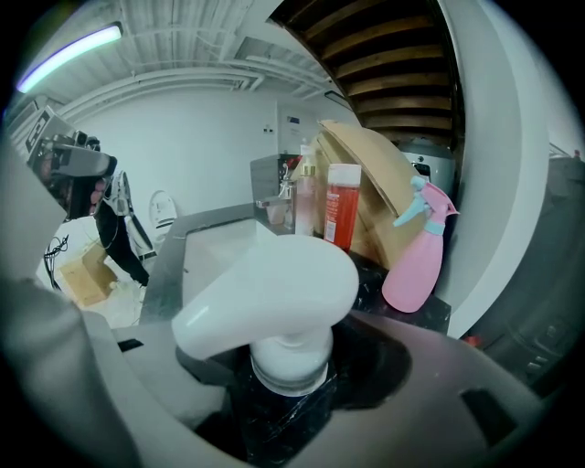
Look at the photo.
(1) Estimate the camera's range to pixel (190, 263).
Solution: 0.339 metres.
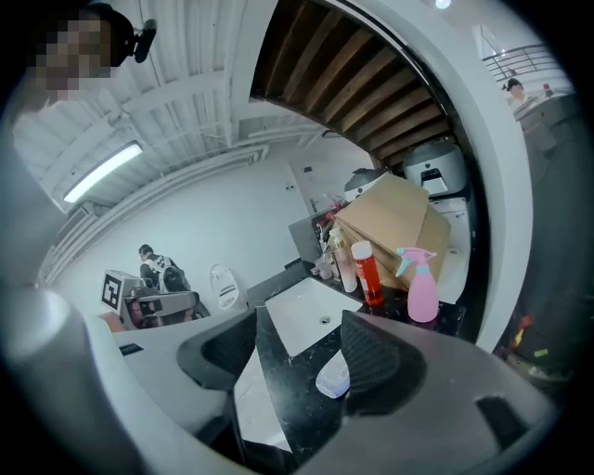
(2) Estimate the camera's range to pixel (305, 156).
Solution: 3.029 metres.
